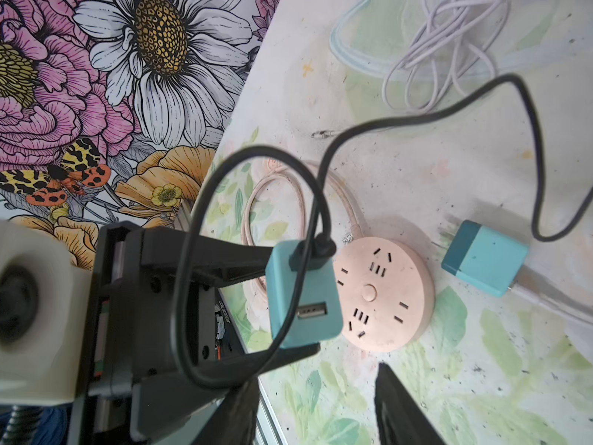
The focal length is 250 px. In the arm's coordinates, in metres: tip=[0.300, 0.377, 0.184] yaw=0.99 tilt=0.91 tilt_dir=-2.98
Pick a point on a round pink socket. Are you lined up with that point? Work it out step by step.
Round pink socket: at (383, 297)
Spot straight below the gripper: (439, 319)
Gap right in the image ≈ -0.038 m
Gap up in the image ≈ 0.018 m
Image right, in the arm's axes = (cos(yaw), sin(yaw)) = (cos(0.99), sin(0.99)) = (0.549, 0.836)
Image up, in the arm's axes = (-sin(yaw), cos(yaw)) = (-0.836, 0.549)
Move = gap right × image right + gap up × image up = -0.038 × (0.549, 0.836) + 0.018 × (-0.836, 0.549) = (-0.036, -0.022) m
Target = tip + move = (0.300, 0.377) + (-0.036, -0.022) = (0.264, 0.355) m
Length of the move = √((-0.036)² + (-0.022)²) = 0.042 m
Lined up (within 0.02 m)? 0.042 ≥ 0.02, so no
